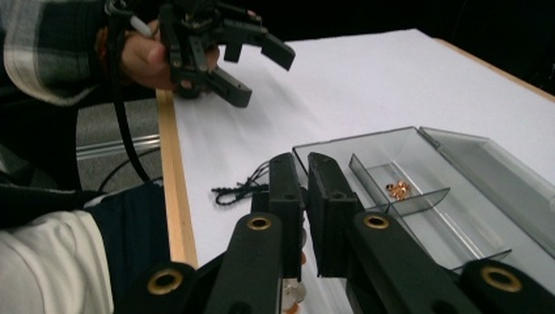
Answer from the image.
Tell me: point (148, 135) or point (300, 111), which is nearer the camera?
point (300, 111)
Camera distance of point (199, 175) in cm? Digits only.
26.5
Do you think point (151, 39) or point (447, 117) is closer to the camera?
point (151, 39)
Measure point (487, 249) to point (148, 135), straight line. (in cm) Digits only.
137.5
